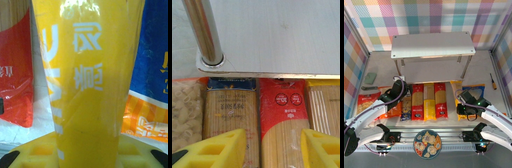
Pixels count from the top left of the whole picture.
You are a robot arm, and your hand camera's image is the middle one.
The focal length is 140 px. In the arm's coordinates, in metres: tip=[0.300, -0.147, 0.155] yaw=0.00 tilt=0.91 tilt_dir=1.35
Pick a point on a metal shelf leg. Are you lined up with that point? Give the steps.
Metal shelf leg: at (202, 31)
Going straight down, the gripper lands at: (250, 142)
Offset right in the image ≈ -0.066 m
Offset up in the image ≈ 0.095 m
Image right, in the arm's axes = (cos(yaw), sin(yaw)) = (cos(0.00), sin(0.00)) = (1.000, 0.000)
Image up, in the arm's axes = (-sin(yaw), cos(yaw)) = (0.000, 1.000)
Move = offset right · image right + offset up · image up = -0.066 · (1.000, 0.000) + 0.095 · (0.000, 1.000) = (-0.066, 0.095) m
Target = tip + move = (0.300, -0.147) + (-0.066, 0.095) = (0.234, -0.052) m
Length of the move = √((-0.066)² + 0.095²) = 0.116 m
Lined up (within 0.02 m)? 0.116 ≥ 0.02, so no
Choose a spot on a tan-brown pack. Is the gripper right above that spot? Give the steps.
Tan-brown pack: at (230, 105)
Going straight down, the gripper lands at: (250, 142)
Offset right in the image ≈ -0.033 m
Offset up in the image ≈ 0.049 m
Image right, in the arm's axes = (cos(yaw), sin(yaw)) = (cos(0.00), sin(0.00)) = (1.000, 0.000)
Image up, in the arm's axes = (-sin(yaw), cos(yaw)) = (0.000, 1.000)
Move = offset right · image right + offset up · image up = -0.033 · (1.000, 0.000) + 0.049 · (0.000, 1.000) = (-0.033, 0.049) m
Target = tip + move = (0.300, -0.147) + (-0.033, 0.049) = (0.267, -0.098) m
Length of the move = √((-0.033)² + 0.049²) = 0.059 m
Lined up (within 0.02 m)? 0.059 ≥ 0.02, so no
